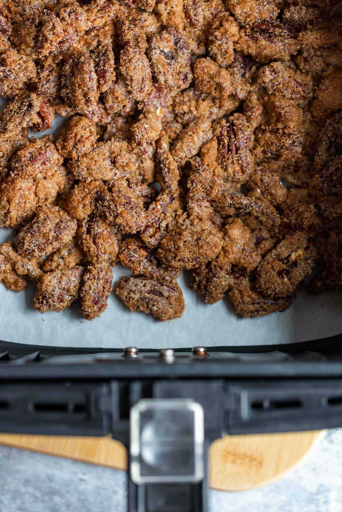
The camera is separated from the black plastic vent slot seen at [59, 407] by 35 centimetres.
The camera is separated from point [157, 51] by 42 centimetres.
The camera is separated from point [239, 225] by 44 centimetres.
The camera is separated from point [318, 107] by 43 centimetres.
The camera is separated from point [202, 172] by 43 centimetres.
